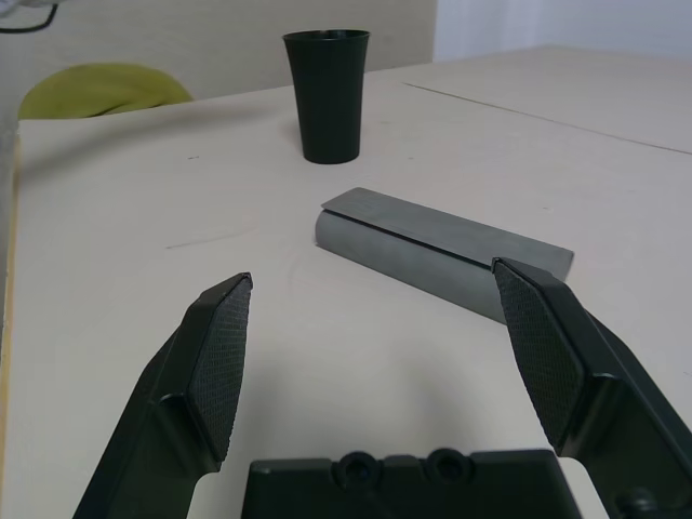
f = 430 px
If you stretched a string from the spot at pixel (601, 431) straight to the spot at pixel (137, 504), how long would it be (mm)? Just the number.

85

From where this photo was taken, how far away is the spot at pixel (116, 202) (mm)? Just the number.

337

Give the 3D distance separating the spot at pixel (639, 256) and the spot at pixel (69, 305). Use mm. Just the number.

343

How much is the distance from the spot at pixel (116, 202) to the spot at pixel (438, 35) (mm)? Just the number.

1287

